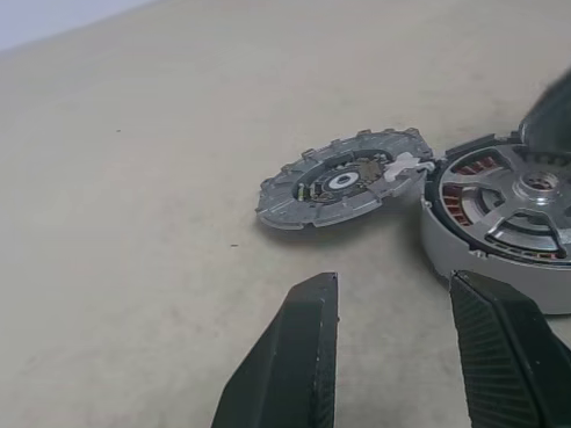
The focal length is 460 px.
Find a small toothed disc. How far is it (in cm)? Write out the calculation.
Position in the image: (337, 183)
Edge pixels: (256, 212), (429, 147)
Apparent size = √((429 − 256)² + (212 − 147)²) = 185 px
Real size ≈ 8.7 cm
Distance from the camera = focal length × real size ÷ apparent size = 460 × 8.7 ÷ 185 = 21.6 cm
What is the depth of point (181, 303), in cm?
19.3
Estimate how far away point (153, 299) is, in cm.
19.7
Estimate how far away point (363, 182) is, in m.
0.213
